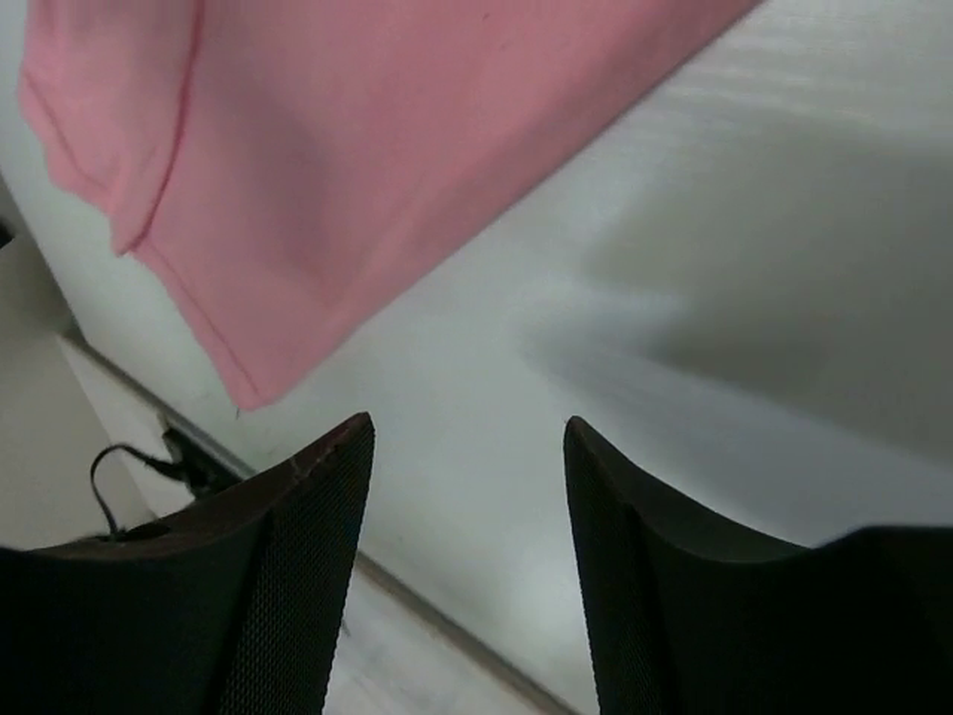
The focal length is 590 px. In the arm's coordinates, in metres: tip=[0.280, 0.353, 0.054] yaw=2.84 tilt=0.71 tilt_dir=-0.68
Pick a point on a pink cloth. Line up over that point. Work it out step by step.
Pink cloth: at (289, 155)
Spot straight below the gripper: (557, 354)
Gap right in the image ~ -0.116 m
Gap up in the image ~ 0.038 m
Image right, in the arm's axes = (cos(yaw), sin(yaw)) = (cos(2.84), sin(2.84)) = (-0.955, 0.297)
Image up, in the arm's axes = (-sin(yaw), cos(yaw)) = (-0.297, -0.955)
Move = gap right * image right + gap up * image up = -0.116 * (-0.955, 0.297) + 0.038 * (-0.297, -0.955) = (0.099, -0.071) m
Goal = tip + move = (0.280, 0.353) + (0.099, -0.071) = (0.379, 0.282) m
Distance to move = sqrt(0.099**2 + (-0.071)**2) = 0.122 m
Lined up before moving (within 0.02 m)? 0.122 >= 0.02, so no
